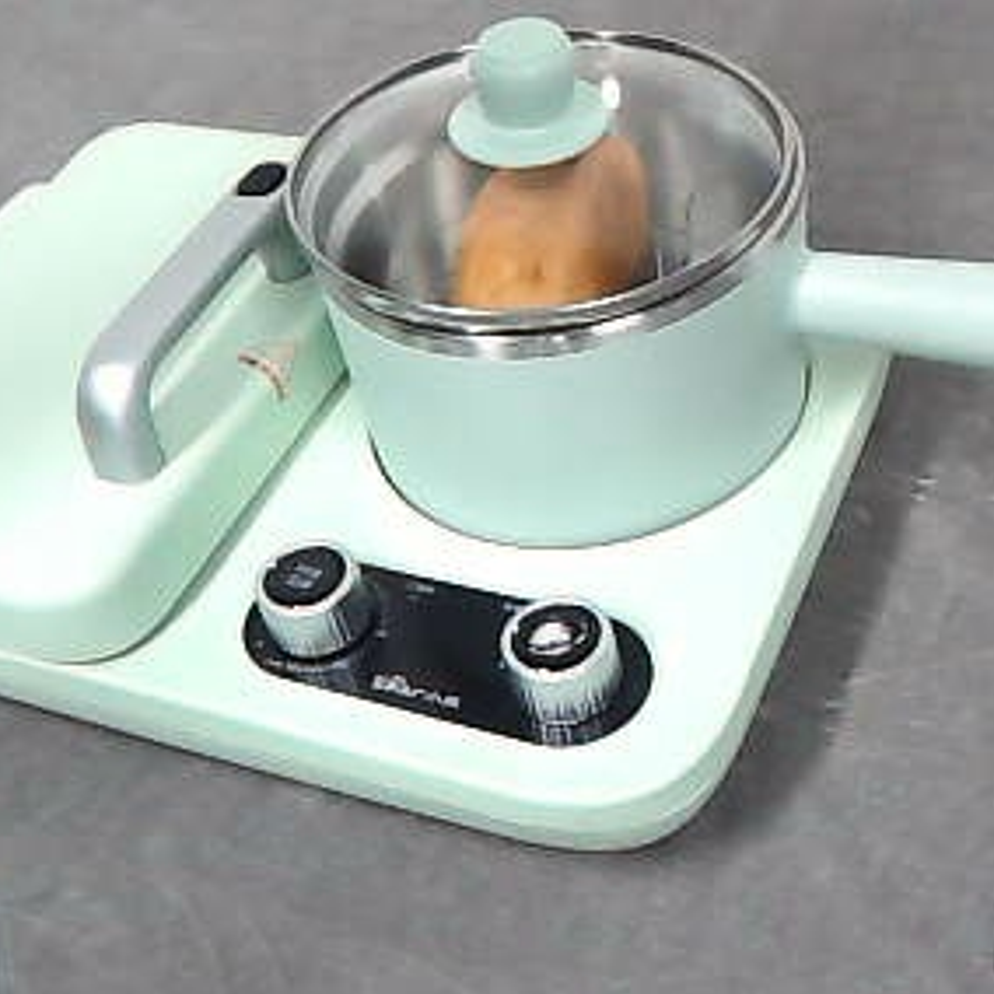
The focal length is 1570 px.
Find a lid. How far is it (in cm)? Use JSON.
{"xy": [386, 180], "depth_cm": 50.1}
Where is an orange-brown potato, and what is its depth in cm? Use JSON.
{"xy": [551, 232], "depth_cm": 47.6}
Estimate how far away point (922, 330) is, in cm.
45.7
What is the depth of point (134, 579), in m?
0.493
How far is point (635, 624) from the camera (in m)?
0.474
